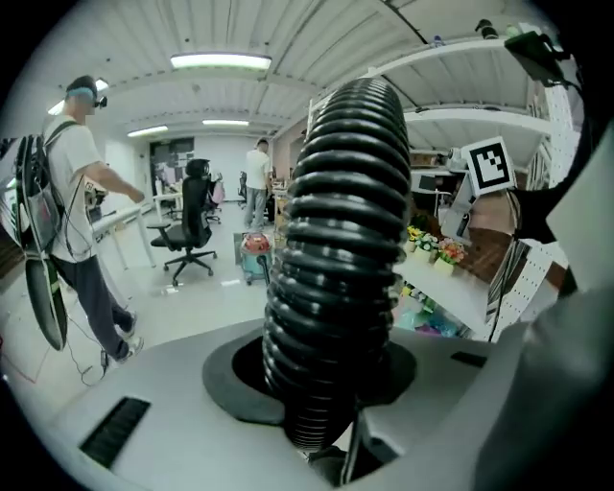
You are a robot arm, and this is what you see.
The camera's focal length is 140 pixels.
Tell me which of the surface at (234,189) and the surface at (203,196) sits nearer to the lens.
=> The surface at (203,196)
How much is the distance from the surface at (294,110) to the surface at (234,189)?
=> Roughly 3.46 m
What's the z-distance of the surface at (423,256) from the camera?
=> Roughly 0.83 m
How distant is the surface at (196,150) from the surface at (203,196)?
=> Roughly 4.87 m
